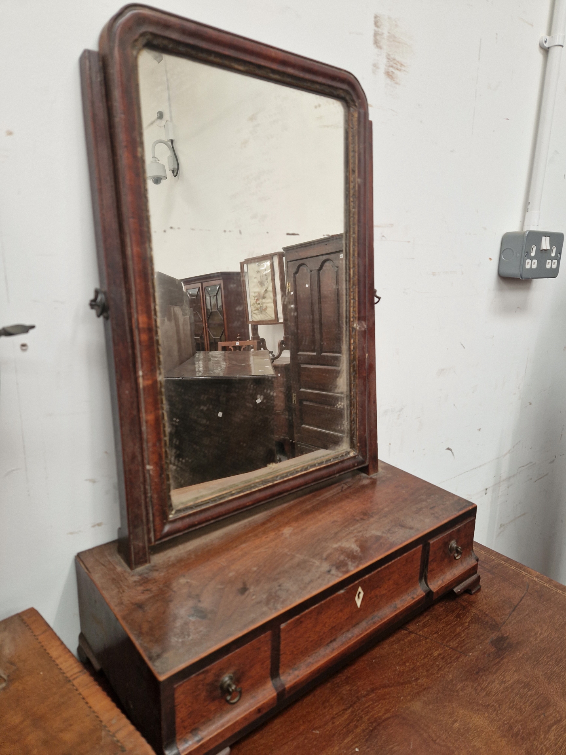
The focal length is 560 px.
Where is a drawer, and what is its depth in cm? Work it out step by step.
Location: (347, 620)
Edges: (279, 669), (419, 565)
Apparent span = √((419 - 279)² + (669 - 565)²) = 174 px
Real span ≈ 17.2 cm
Depth = focal length · real span / apparent span = 560 · 17.2 / 174 = 55.4 cm
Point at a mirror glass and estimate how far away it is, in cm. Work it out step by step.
Location: (243, 275)
Edges: (232, 71), (255, 486)
Apparent span = √((255 - 232)² + (486 - 71)²) = 416 px
Real span ≈ 45.0 cm
Depth = focal length · real span / apparent span = 560 · 45.0 / 416 = 60.6 cm
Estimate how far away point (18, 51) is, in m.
0.48
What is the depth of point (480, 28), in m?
0.85
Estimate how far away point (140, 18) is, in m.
0.49
